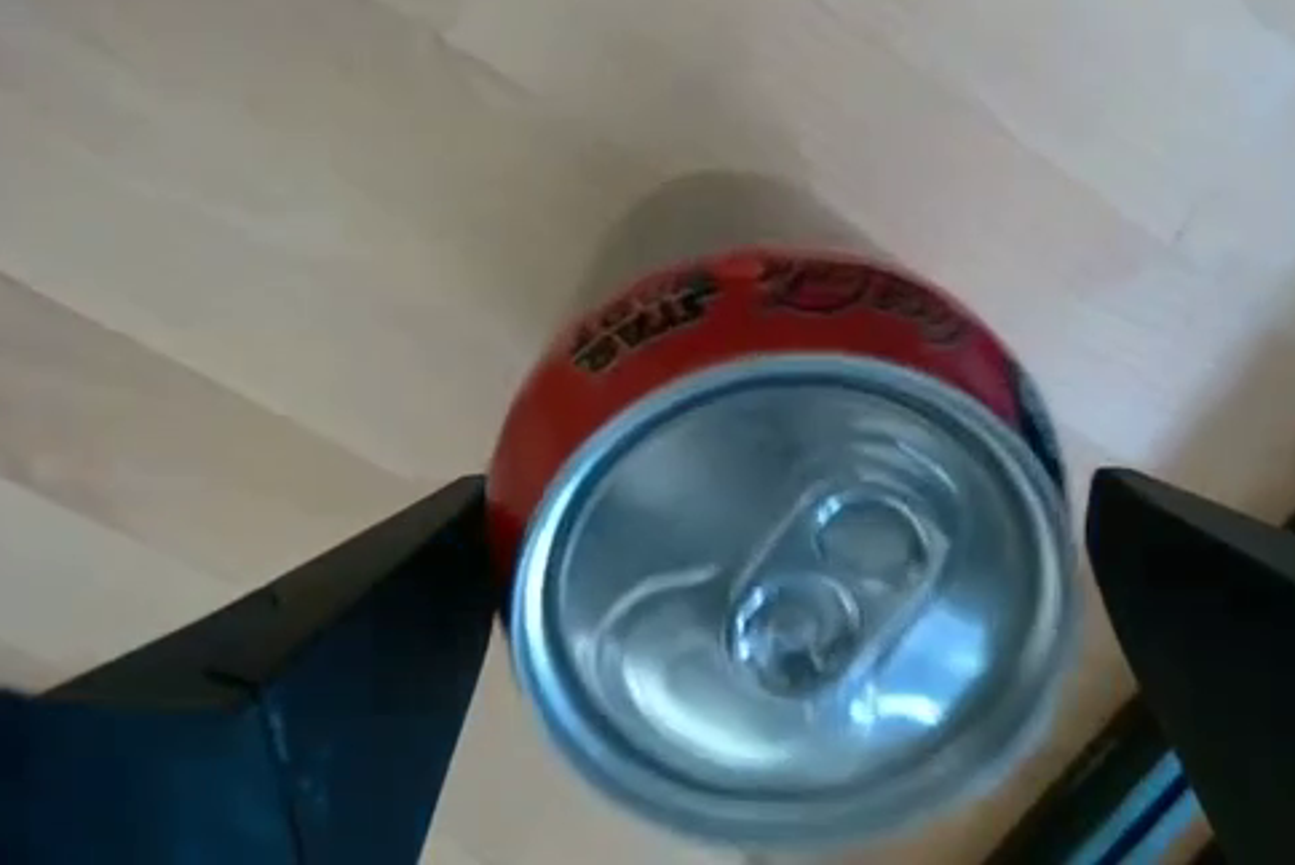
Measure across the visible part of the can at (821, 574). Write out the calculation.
Physical size: about 7.1 cm
Endpoints: (534, 373), (1036, 725)
Size in pixels = sqrt((1036 - 534)^2 + (725 - 373)^2) = 613 px
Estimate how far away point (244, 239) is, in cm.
18.7
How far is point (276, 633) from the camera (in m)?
0.07
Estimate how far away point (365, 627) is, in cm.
7.4
